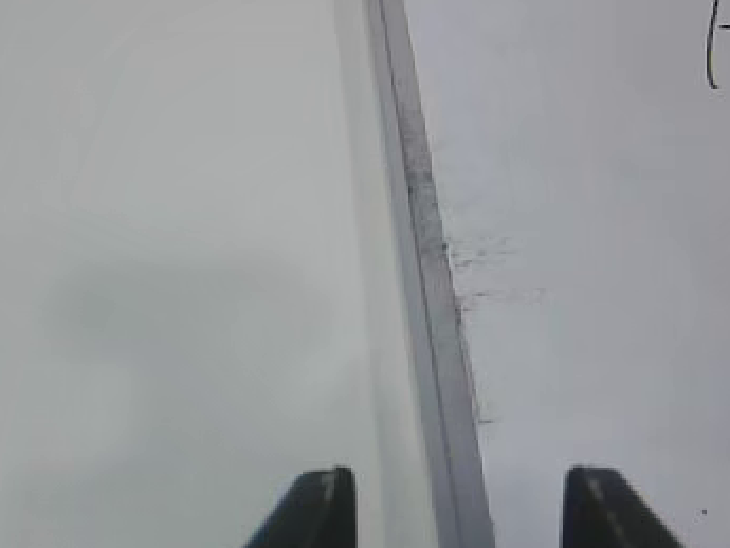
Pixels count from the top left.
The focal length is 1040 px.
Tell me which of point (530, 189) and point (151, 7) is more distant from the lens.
point (151, 7)
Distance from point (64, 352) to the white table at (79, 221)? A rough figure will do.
7 centimetres
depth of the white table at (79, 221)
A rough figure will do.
43 centimetres
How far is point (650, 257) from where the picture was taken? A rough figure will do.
39 centimetres
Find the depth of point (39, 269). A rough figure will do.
42 centimetres
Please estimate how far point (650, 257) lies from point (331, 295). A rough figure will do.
12 centimetres
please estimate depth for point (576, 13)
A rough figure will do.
48 centimetres
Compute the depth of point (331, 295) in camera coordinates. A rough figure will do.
40 centimetres
